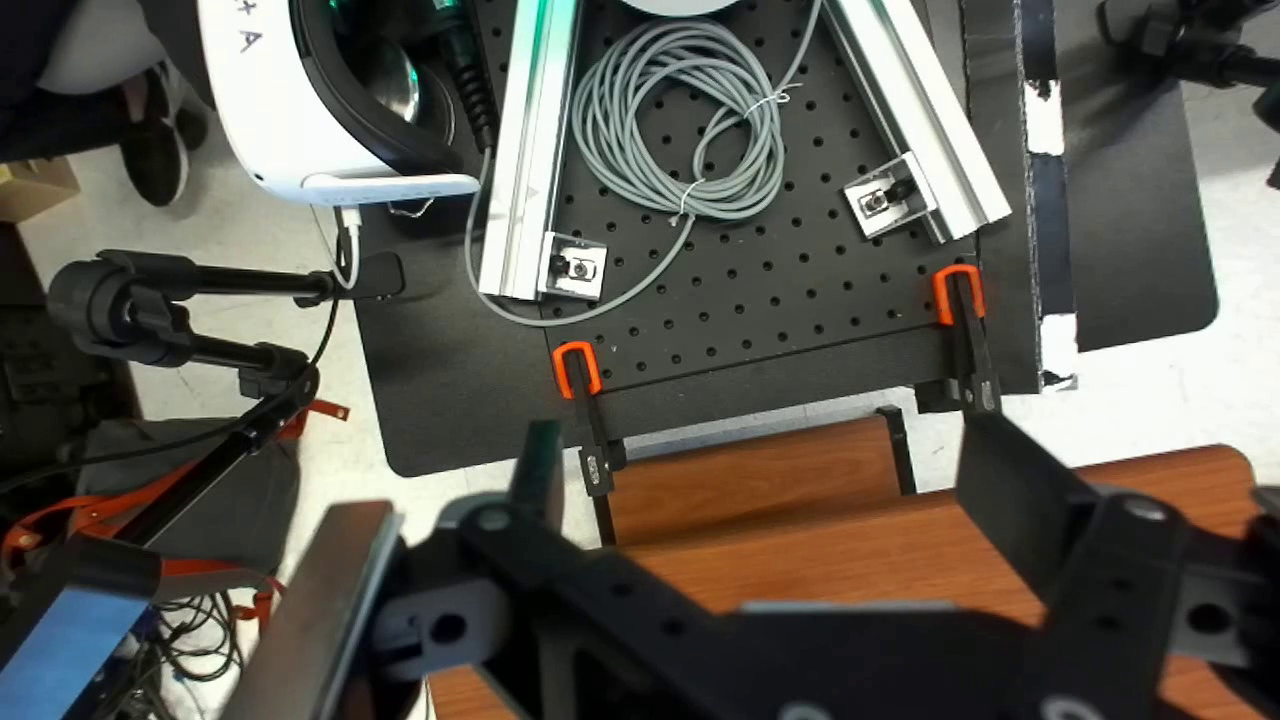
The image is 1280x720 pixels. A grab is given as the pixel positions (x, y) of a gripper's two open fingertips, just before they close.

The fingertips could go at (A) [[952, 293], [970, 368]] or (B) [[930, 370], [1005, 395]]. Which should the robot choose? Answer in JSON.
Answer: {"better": "B", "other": "too_narrow"}

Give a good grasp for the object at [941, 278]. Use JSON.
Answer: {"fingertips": [[931, 336], [996, 325]]}

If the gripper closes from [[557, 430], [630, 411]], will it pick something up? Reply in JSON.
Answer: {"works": true}

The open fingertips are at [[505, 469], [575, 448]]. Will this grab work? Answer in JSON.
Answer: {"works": false, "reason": "misses"}

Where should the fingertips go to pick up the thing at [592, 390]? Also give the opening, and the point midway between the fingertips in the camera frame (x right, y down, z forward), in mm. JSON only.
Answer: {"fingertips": [[571, 418], [612, 408]], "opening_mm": 32, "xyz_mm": [-35, 38, 538]}

